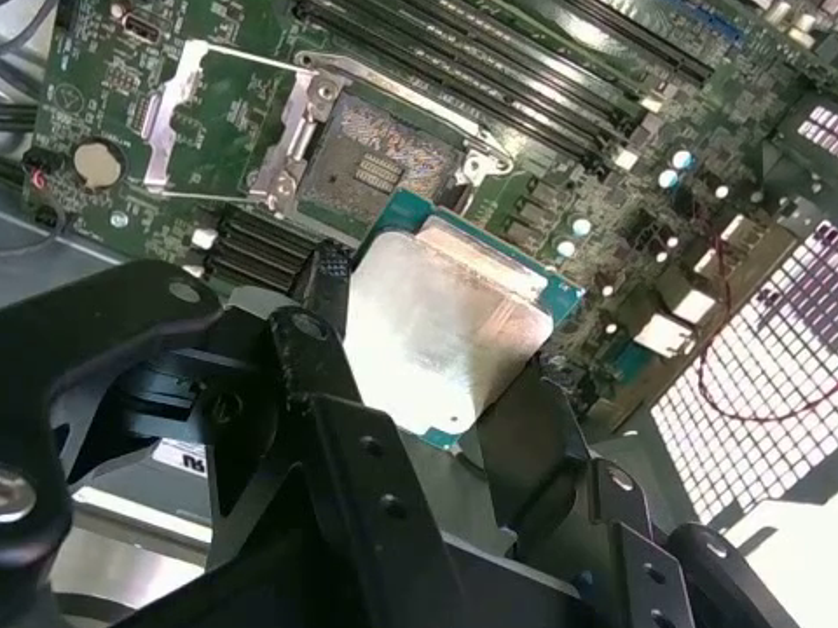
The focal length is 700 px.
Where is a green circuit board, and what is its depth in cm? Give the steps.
Location: (671, 65)
Endpoints: (59, 28), (760, 194)
Size in the image = √((760 − 59)² + (194 − 28)²) = 720 px
True size ≈ 30.5 cm
Depth = focal length × true size ÷ size in the image = 700 × 30.5 ÷ 720 = 29.7 cm
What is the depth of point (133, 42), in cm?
27.8
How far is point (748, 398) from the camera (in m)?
0.277
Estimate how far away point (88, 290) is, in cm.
9.1
